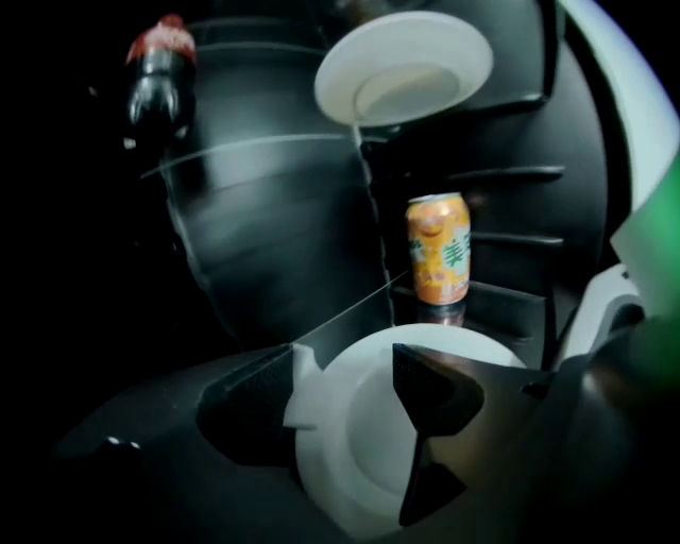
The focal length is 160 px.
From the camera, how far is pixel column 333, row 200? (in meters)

0.221 m.

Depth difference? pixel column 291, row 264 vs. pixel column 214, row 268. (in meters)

0.050 m.

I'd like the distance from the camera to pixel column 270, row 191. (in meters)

0.174 m.

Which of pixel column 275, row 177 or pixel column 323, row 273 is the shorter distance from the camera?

Pixel column 275, row 177.

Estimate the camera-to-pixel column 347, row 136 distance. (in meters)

0.212 m.

